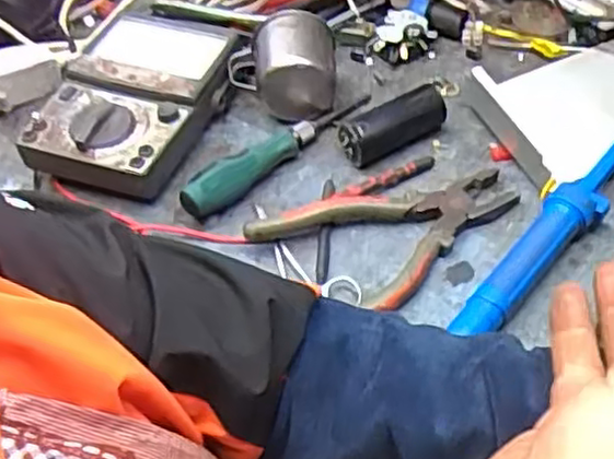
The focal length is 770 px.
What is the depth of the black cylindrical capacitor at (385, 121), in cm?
60.9
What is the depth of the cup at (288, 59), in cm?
62.8
